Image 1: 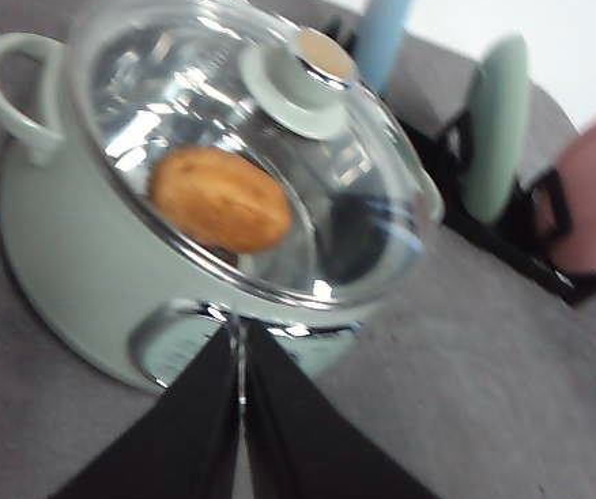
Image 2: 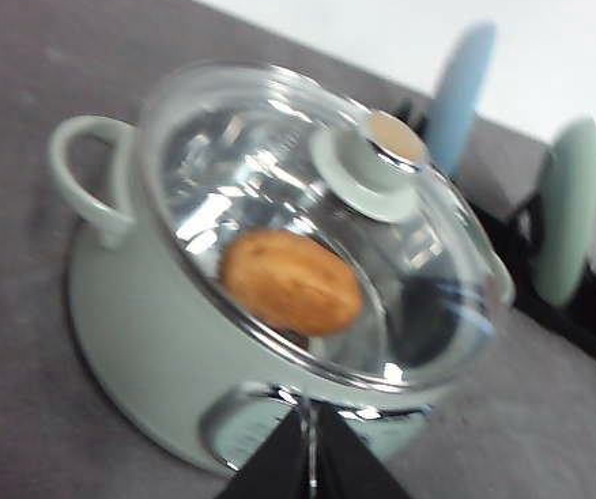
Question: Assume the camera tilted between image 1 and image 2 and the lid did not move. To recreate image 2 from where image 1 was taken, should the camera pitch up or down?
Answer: up

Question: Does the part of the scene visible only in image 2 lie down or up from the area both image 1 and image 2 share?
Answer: up

